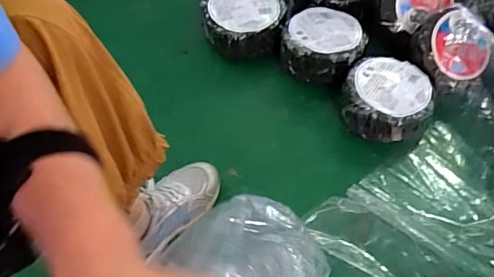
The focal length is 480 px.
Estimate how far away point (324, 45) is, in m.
0.988
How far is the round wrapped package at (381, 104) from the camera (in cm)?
95.9
